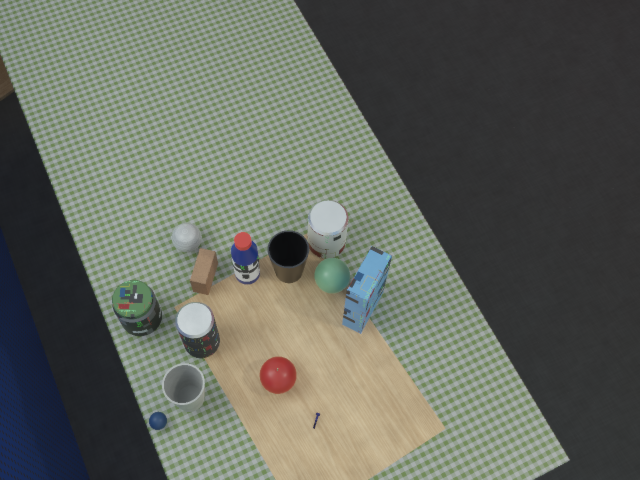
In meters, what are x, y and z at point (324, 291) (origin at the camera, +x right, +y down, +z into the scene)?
(0.008, 0.096, 1.521)

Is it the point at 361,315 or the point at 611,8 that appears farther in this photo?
the point at 611,8

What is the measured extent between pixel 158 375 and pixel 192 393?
0.237 ft

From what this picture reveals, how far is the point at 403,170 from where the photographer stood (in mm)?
2599

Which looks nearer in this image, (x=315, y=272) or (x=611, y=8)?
(x=315, y=272)

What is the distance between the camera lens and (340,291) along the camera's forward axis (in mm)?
1525

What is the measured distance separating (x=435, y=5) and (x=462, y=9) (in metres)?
0.096

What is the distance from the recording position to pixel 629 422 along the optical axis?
226.6cm

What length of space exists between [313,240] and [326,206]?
0.071 meters

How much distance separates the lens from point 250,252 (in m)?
1.448

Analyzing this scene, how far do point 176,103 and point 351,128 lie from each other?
0.373 metres

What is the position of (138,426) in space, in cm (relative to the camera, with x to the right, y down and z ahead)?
(-49.6, 50.9, 223.2)

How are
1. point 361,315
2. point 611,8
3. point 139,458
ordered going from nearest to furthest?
point 361,315
point 139,458
point 611,8

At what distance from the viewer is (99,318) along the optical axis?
2.363 metres

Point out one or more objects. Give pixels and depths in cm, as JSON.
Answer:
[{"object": "can", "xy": [327, 228], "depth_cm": 148.3}, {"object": "box", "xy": [204, 271], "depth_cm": 150.0}]

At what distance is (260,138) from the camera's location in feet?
5.555

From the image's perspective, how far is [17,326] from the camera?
6.777 feet

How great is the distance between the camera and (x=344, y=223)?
58.60 inches
